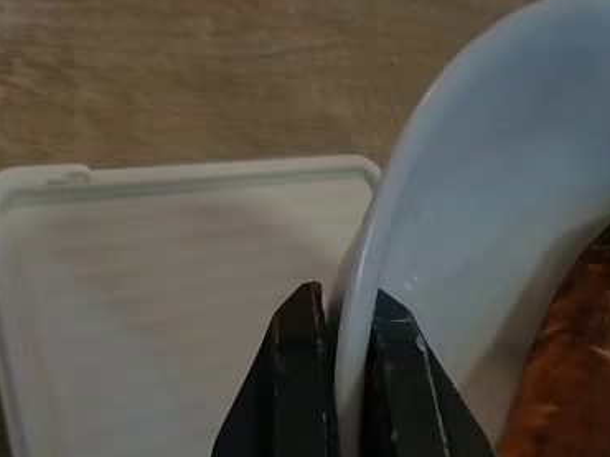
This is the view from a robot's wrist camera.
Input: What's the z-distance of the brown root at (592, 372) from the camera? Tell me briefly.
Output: Depth: 12.4 cm.
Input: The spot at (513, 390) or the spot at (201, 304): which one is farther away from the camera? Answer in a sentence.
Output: The spot at (201, 304) is the more distant one.
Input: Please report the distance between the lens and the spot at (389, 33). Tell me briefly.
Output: Looks like 35.4 cm.
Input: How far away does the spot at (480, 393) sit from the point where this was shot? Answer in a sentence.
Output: It's about 13.3 cm away.
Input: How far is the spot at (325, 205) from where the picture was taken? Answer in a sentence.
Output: The depth is 27.2 cm.
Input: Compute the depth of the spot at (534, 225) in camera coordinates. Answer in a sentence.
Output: I'd say 14.1 cm.
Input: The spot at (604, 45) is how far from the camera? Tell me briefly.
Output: 12.1 cm from the camera.
